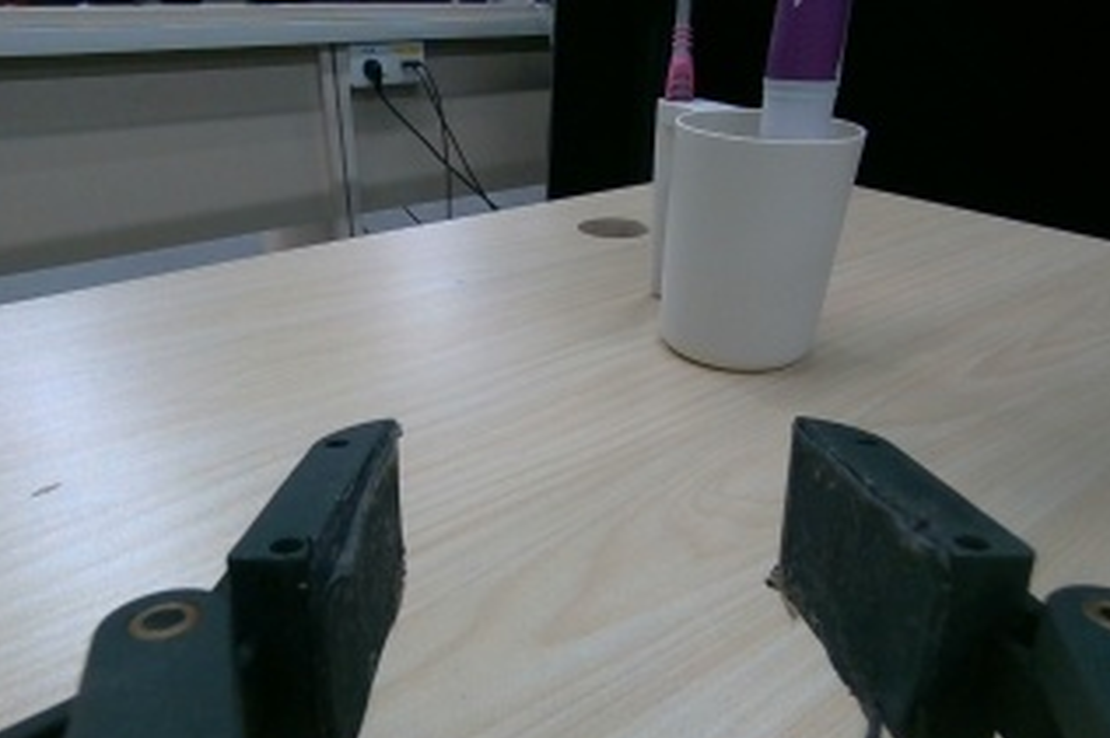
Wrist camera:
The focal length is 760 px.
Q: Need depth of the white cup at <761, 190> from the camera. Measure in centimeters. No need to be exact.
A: 28
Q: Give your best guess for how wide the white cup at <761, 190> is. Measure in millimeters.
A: 67
